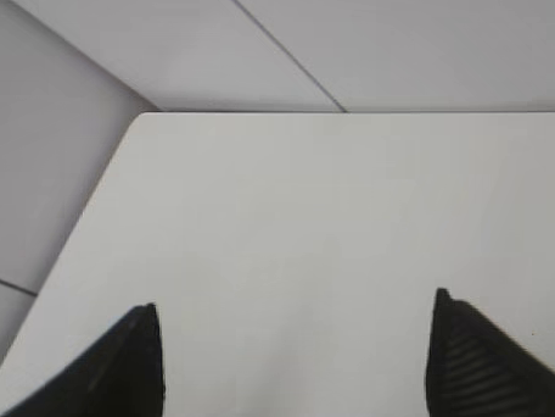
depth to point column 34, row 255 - 808 millimeters
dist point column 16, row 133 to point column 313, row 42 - 468 millimeters
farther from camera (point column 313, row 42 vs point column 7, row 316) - point column 7, row 316
